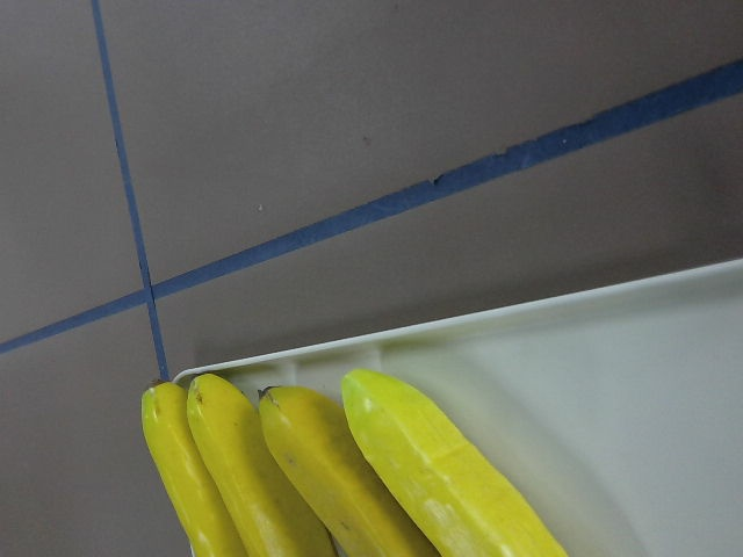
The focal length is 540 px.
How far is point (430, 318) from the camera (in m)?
0.242
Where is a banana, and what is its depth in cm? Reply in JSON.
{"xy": [462, 504], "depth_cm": 19.3}
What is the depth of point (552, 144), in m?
0.203
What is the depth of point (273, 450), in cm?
26.4
